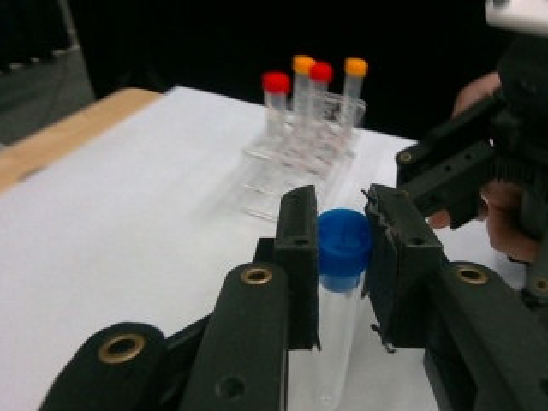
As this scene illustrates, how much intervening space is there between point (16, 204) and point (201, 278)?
0.674 feet

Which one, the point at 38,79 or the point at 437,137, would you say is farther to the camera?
the point at 38,79

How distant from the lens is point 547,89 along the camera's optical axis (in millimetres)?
135

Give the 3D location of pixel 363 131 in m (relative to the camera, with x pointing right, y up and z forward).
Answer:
(0.127, 0.105, 0.516)

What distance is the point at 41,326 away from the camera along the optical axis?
27.7 centimetres

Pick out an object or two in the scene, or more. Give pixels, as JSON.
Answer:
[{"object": "blue cap", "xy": [343, 245]}, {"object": "clear test tube", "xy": [336, 341]}]

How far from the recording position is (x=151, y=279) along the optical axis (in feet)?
1.02

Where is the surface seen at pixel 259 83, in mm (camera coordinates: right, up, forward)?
(-40, 360, 1102)

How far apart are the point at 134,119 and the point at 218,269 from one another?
0.29 m

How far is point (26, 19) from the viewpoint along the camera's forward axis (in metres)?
2.07

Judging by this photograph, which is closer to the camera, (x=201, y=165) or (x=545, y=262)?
(x=545, y=262)

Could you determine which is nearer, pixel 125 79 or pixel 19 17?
pixel 125 79

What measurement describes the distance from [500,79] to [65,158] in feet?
1.44

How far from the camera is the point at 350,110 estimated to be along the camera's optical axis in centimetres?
41.0

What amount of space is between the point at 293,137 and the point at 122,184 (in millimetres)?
189

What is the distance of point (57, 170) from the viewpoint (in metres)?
0.42

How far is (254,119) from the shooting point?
0.53 m

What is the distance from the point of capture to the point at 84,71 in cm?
216.6
